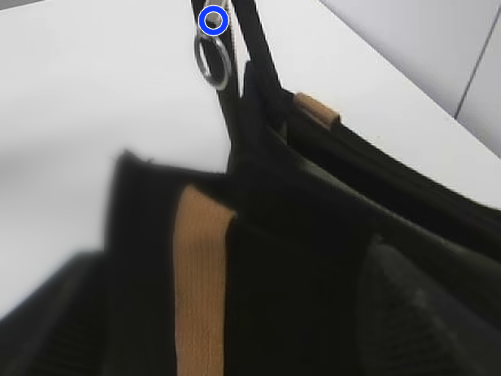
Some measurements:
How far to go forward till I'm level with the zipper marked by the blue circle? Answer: approx. 14.1 centimeters
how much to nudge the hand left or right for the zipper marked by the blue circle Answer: left by 0.6 centimeters
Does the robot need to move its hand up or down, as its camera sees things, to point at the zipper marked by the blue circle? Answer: up
